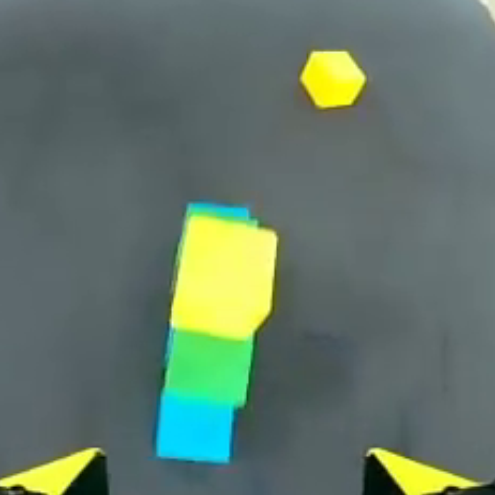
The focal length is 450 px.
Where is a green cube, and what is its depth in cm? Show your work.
Location: (206, 365)
Endpoints: (167, 362), (250, 374)
Size in the image = √((250 - 167)² + (374 - 362)²) = 84 px
Real size ≈ 3.0 cm
Distance from the camera = focal length · real size / size in the image = 450 · 3.0 / 84 = 16.1 cm
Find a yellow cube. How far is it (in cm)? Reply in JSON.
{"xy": [331, 76], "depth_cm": 28.2}
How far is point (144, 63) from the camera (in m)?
0.286
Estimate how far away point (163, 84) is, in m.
0.282
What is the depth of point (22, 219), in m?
0.226
